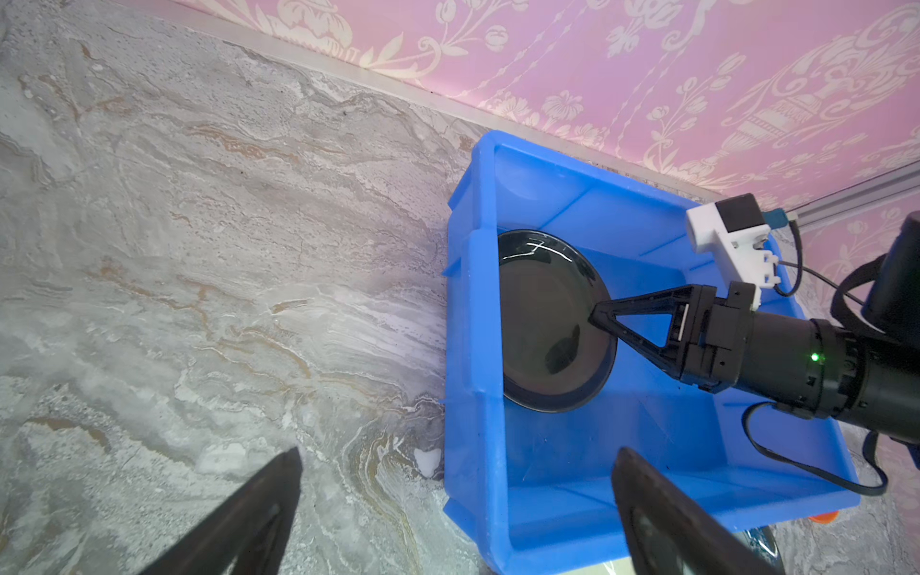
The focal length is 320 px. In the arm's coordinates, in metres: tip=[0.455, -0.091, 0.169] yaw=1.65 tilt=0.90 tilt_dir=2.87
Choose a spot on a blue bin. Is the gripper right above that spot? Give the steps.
Blue bin: at (528, 464)
Going straight down, the gripper lands at: (365, 438)
Offset right in the image: about 0.131 m
Offset up in the image: about -0.022 m
Image right, in the arm's axes = (cos(yaw), sin(yaw)) = (cos(1.65), sin(1.65)) = (-0.079, 0.997)
Image up, in the arm's axes = (-sin(yaw), cos(yaw)) = (-0.997, -0.079)
Move = offset right * image right + offset up * image up = 0.131 * (-0.079, 0.997) + (-0.022) * (-0.997, -0.079) = (0.012, 0.132) m
Goal = tip + move = (0.455, -0.091) + (0.012, 0.132) = (0.467, 0.041) m
Length of the move = sqrt(0.012^2 + 0.132^2) = 0.133 m
Lined up (within 0.02 m)? 0.133 >= 0.02, so no
